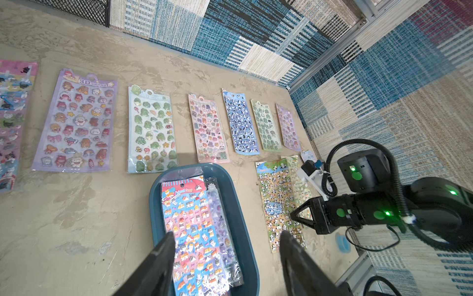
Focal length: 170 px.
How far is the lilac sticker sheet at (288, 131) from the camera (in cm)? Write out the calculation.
True span ≈ 19.2 cm
Endpoints: (283, 107), (293, 150)
Span in the image = √((293 - 283)² + (150 - 107)²) = 44 px
Depth = focal length · true span / span in the image = 170 · 19.2 / 44 = 74.2 cm
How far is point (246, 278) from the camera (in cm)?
31.0
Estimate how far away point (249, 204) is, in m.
0.430
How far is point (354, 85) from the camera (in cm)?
66.2
